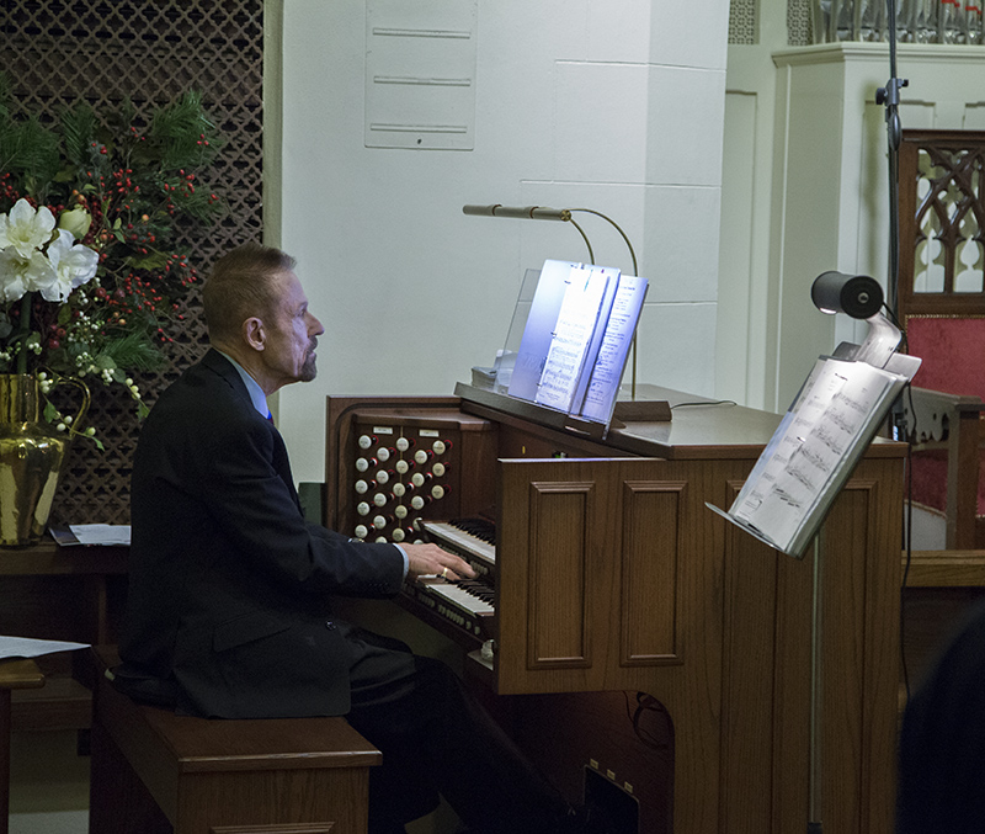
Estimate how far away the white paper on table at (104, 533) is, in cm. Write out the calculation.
Edges: (70, 530), (131, 530)
Actual size ≈ 15.8 cm
Size in pixels = 131 - 70 = 61 px
Focal length ≈ 2740 px
Depth = focal length * actual size / size in pixels = 2740 * 15.8 / 61 = 709.7 cm
